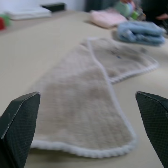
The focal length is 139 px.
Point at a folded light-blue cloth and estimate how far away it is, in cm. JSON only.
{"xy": [142, 33], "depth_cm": 46.3}
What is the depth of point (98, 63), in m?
0.32
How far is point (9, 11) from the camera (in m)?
0.59
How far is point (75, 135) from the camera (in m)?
0.17
